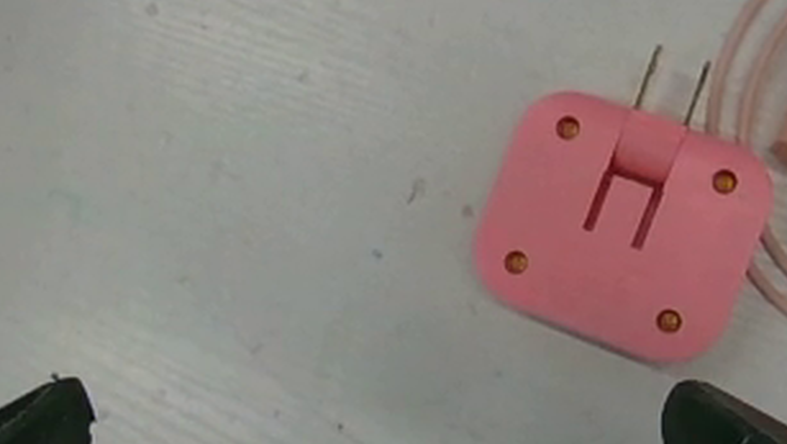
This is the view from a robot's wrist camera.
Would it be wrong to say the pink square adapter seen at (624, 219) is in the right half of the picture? No
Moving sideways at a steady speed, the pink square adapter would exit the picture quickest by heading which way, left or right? Right
